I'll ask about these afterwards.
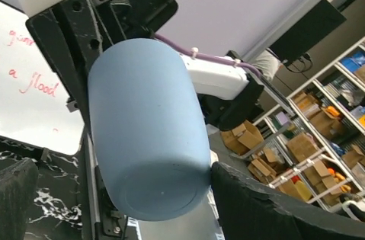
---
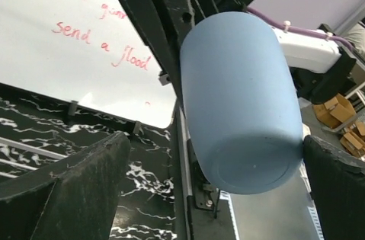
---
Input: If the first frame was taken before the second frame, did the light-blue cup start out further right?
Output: no
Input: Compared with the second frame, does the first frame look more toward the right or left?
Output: right
